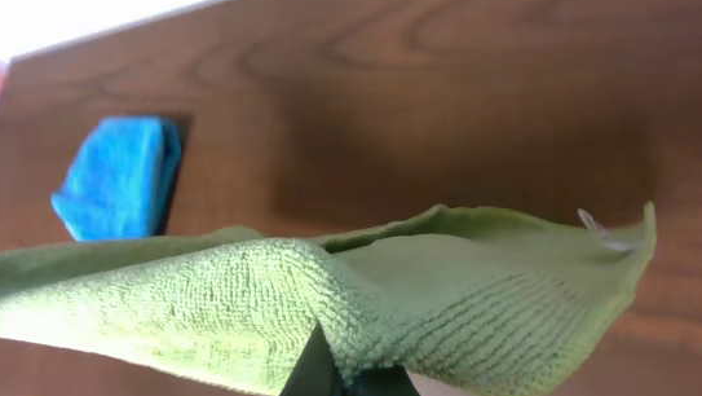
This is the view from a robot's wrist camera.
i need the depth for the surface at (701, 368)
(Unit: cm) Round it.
24 centimetres.
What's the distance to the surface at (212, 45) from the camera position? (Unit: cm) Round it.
50 centimetres.
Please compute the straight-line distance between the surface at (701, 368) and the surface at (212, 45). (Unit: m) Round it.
0.53 metres.
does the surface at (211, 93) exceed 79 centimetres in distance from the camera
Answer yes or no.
No.
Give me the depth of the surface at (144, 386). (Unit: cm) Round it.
42 centimetres.
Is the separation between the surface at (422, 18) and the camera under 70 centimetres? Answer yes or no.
Yes.
